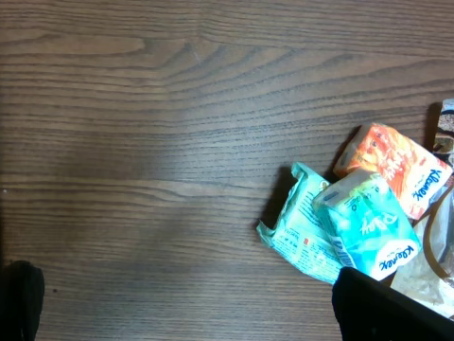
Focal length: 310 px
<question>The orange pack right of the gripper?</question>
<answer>Yes</answer>
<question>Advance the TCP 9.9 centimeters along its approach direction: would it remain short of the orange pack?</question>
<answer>Yes</answer>
